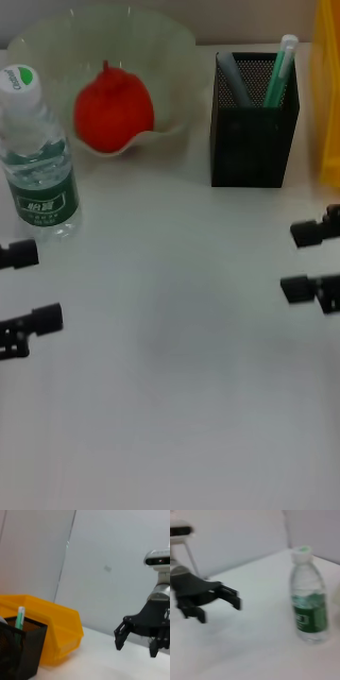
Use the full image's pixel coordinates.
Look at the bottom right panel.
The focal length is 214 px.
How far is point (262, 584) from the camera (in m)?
0.68
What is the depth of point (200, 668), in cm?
42.8
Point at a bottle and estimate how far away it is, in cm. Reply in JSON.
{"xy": [306, 602], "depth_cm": 37.5}
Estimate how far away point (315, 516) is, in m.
0.69
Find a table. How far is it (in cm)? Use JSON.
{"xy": [255, 651], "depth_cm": 43.1}
